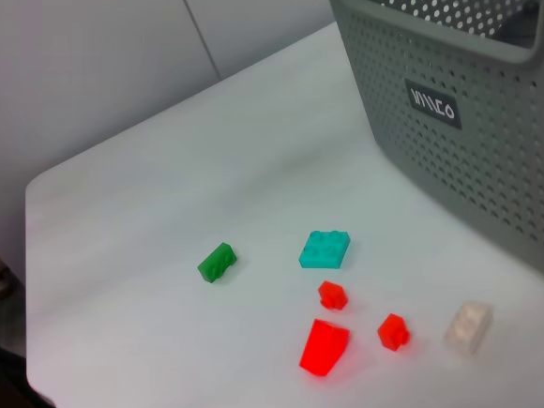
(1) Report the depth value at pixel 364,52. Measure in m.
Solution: It's 0.414 m away.
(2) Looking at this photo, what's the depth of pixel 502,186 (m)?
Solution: Roughly 0.328 m from the viewpoint.
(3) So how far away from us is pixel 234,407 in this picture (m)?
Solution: Roughly 0.362 m.
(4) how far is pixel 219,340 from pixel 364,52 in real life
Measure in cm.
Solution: My estimate is 23.4 cm.
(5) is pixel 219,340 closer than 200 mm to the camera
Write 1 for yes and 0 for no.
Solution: 0
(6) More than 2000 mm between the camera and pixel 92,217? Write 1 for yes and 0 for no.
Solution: 0
